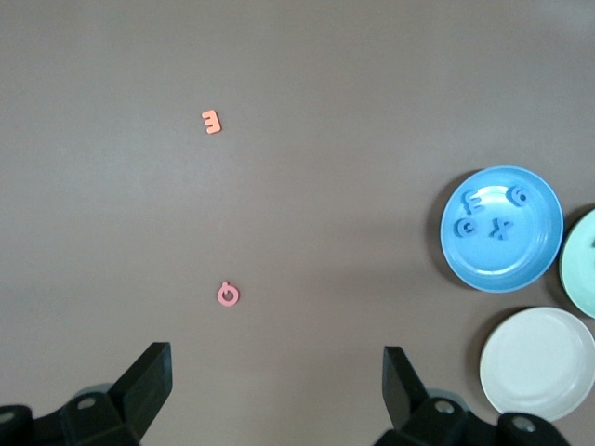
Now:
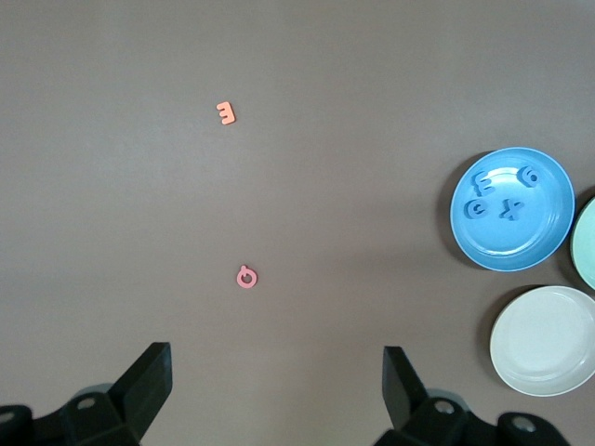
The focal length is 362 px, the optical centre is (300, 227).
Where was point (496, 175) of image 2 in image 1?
[486, 193]
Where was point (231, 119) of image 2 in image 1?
[217, 128]
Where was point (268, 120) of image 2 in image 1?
[255, 130]
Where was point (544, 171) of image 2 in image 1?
[533, 191]
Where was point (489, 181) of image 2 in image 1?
[479, 200]
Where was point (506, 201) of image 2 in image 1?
[495, 220]
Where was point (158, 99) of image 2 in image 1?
[140, 105]
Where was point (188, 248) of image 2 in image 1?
[166, 262]
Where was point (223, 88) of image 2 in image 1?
[209, 96]
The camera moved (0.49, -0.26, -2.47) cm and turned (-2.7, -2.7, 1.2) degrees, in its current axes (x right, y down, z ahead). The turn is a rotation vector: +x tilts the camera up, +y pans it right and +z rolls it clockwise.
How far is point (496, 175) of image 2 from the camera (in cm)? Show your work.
In image 1: (486, 193)
Lens distortion: small
With the camera's turn undone = (486, 193) rotated by (2.7, 2.7, -1.2) degrees = (508, 170)
Shift in x = 508 − 496 = 12 px
Pixels from centre = 508 − 300 = 208 px
Depth = (focal length × move right − pixels from centre × move ahead) ÷ shift = (362 × 0.49 − 208 × (-2.47)) ÷ 12 = (177.38 − (-513.76)) ÷ 12 = 691.14 ÷ 12 = 57.6 cm
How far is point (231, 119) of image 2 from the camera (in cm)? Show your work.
In image 1: (217, 128)
Lens distortion: small
With the camera's turn undone = (217, 128) rotated by (2.7, 2.7, -1.2) degrees = (232, 112)
Shift in y = 112 − 119 = -7 px, too small to triangulate
Depth ≈ 56.4 cm
